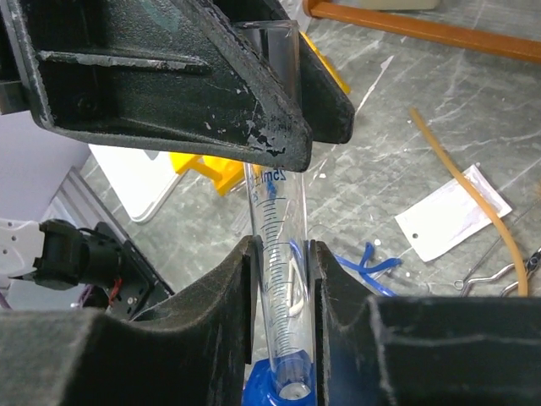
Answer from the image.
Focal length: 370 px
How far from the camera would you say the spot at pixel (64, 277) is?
52.5 cm

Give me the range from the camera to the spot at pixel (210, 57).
9.6 cm

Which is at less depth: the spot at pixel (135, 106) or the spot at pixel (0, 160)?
the spot at pixel (135, 106)

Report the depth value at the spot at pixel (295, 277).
13.6 cm

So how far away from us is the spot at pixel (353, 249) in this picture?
40.9 cm

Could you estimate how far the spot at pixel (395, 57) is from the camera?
44.7 cm

